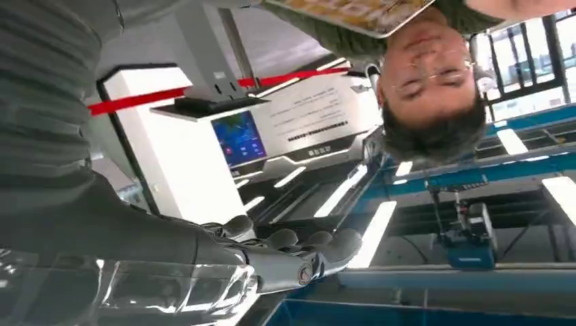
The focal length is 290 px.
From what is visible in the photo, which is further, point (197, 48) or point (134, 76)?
point (134, 76)

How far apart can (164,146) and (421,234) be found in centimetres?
282.0

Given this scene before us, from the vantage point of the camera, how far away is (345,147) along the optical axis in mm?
6028

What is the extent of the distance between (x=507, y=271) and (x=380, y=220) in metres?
1.279

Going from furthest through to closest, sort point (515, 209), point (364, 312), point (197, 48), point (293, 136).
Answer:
point (293, 136)
point (515, 209)
point (364, 312)
point (197, 48)

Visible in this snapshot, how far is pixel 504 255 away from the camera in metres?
2.426

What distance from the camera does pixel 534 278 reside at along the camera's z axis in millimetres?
1766

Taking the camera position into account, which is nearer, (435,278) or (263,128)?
(435,278)

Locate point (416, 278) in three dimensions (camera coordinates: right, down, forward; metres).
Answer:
(0.928, 0.816, 2.114)

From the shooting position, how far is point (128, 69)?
10.691ft

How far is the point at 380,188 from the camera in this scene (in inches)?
167.99

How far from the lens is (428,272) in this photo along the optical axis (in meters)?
2.077

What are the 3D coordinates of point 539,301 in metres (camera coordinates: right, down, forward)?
(1.547, 0.837, 1.793)

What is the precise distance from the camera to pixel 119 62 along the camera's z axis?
3127mm

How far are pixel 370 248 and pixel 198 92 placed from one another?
80.94 inches

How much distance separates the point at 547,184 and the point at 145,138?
154.62 inches

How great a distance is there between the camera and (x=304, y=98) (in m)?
6.289

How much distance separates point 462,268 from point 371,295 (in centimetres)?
70.4

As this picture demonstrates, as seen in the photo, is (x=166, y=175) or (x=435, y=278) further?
(x=166, y=175)

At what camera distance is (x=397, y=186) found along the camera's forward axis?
417.0cm

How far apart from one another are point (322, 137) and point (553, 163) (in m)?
3.799

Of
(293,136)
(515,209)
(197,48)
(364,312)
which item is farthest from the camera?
(293,136)

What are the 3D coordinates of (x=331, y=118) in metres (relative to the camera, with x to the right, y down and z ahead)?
(0.891, -0.989, 6.166)
